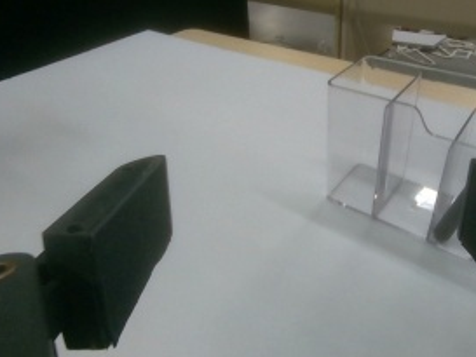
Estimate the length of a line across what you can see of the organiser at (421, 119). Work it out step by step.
Actual size ≈ 11.4 cm
Edge pixels: (377, 218), (438, 70)
Size in the image = sqrt((438 - 377)^2 + (218 - 70)^2) = 160 px
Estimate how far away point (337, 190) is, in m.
0.298
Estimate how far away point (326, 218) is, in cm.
28.9
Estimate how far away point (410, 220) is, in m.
0.264
